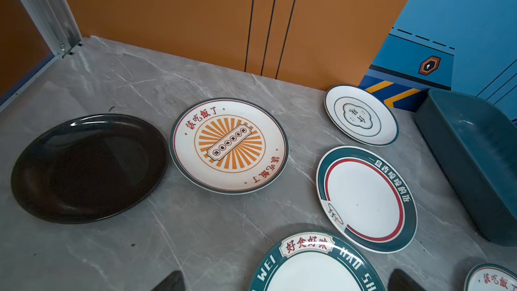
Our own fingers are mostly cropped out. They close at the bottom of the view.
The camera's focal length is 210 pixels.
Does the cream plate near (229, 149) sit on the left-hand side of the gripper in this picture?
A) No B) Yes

B

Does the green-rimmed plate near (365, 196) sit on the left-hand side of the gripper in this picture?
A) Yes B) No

B

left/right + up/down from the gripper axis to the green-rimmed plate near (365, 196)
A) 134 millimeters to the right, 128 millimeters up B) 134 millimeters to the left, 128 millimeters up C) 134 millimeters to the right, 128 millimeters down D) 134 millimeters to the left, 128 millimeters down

C

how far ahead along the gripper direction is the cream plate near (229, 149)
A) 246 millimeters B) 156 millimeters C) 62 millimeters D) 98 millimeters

A

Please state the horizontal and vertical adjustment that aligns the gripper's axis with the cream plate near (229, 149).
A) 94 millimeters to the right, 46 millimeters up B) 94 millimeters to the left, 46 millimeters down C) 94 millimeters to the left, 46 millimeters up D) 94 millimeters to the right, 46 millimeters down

B

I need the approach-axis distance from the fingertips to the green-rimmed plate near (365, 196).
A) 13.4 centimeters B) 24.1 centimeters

B

